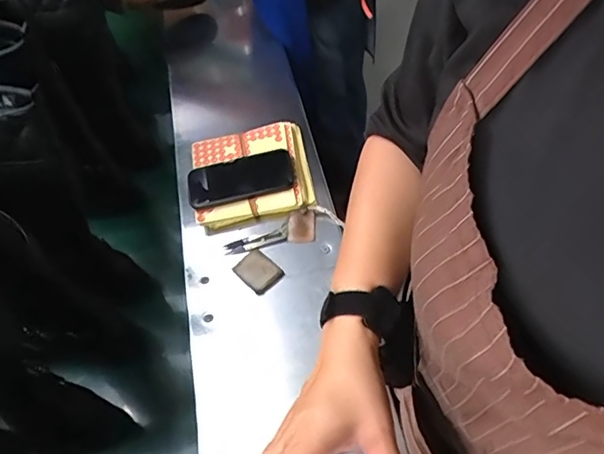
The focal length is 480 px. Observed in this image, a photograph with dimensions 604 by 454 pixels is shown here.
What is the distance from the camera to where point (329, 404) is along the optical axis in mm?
338

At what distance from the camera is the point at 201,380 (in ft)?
2.083

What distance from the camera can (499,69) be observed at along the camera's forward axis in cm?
22.9

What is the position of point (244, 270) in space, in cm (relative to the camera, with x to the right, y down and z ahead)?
(-8.5, 6.4, 71.1)

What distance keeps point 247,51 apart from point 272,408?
1224 millimetres

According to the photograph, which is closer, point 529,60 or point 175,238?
point 529,60

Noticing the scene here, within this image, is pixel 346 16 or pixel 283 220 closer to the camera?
pixel 283 220

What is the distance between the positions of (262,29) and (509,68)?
970mm

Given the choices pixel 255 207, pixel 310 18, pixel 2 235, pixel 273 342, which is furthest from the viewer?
pixel 310 18

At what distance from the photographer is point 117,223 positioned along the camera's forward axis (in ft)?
2.861

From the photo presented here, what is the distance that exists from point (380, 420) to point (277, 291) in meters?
0.381

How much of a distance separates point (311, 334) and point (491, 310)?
1.553 feet

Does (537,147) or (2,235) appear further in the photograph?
(2,235)

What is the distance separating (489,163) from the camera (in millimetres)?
226

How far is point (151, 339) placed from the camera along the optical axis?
74.9 centimetres

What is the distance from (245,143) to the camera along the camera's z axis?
82.1 cm

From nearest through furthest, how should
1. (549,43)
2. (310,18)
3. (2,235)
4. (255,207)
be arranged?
1. (549,43)
2. (2,235)
3. (255,207)
4. (310,18)

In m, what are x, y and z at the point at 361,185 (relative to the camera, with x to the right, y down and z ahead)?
(0.054, -0.038, 0.436)

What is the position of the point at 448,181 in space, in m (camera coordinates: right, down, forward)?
(0.076, -0.023, 0.251)

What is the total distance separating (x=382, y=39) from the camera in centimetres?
132.3

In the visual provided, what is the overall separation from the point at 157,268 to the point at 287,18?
22.80 inches

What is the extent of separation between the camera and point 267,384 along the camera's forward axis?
63.5cm

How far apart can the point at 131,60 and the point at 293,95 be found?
15.92 inches
